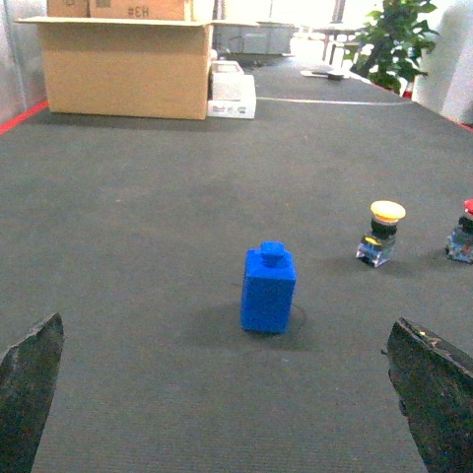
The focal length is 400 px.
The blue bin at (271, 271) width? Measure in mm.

47mm

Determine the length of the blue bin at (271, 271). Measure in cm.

9.5cm

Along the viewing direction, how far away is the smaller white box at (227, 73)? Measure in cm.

114.0cm

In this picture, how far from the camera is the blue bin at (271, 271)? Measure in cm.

37.9cm

